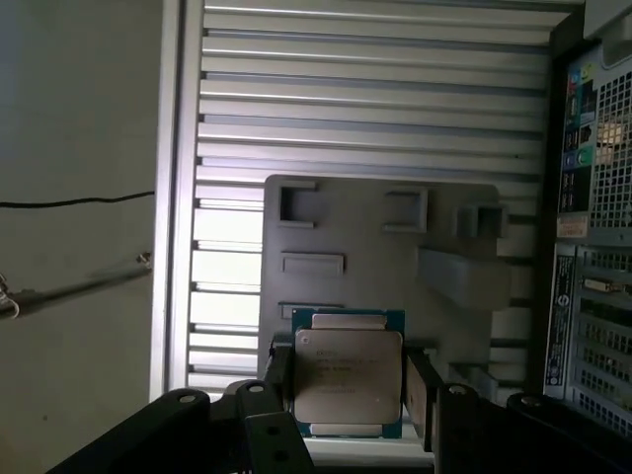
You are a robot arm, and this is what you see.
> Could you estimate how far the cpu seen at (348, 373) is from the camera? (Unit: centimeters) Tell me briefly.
That's 15.5 cm.
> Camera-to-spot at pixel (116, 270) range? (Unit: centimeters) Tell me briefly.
122.4 cm or so.
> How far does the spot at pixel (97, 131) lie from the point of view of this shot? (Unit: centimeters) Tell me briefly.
Estimated at 121.4 cm.
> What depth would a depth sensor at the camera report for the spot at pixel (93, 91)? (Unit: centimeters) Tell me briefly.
About 121.0 cm from the camera.
